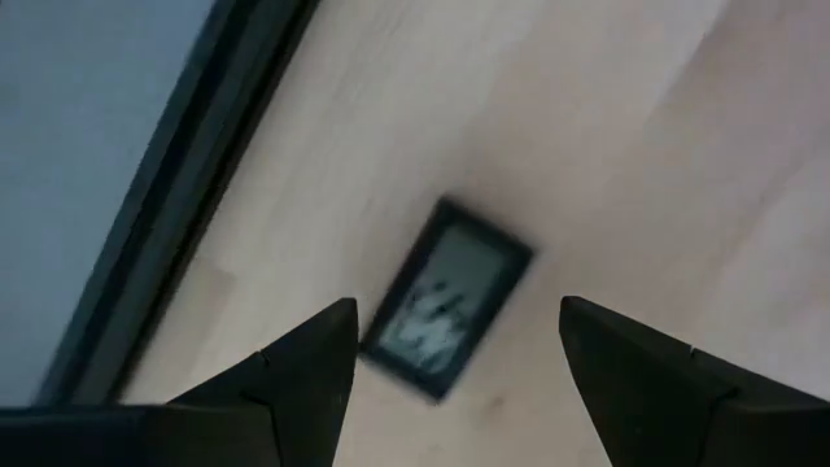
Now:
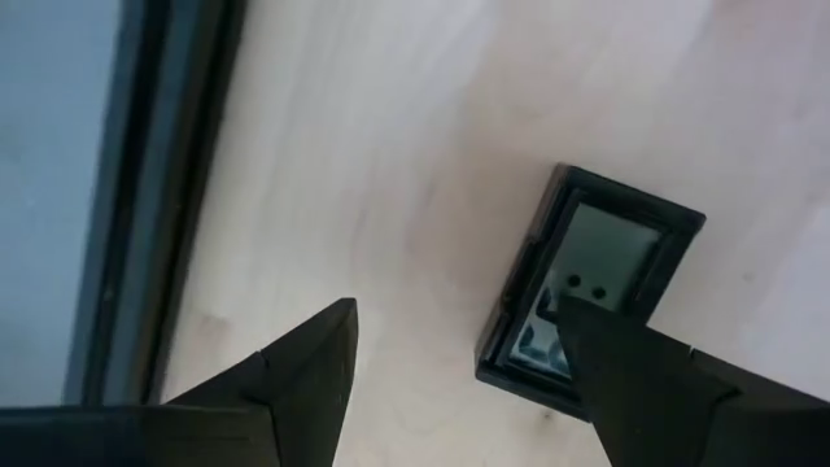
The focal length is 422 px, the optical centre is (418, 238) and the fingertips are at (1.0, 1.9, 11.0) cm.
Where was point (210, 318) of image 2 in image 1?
[219, 271]
